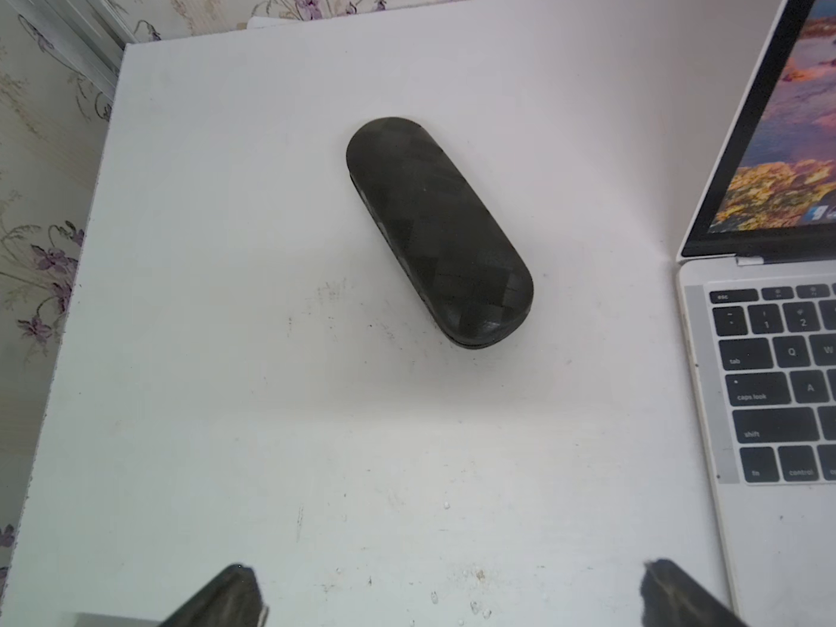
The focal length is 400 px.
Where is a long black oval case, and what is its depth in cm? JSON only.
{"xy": [467, 272], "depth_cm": 22.6}
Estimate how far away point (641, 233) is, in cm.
25.5
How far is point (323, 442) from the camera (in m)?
0.25
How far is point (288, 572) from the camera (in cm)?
23.1
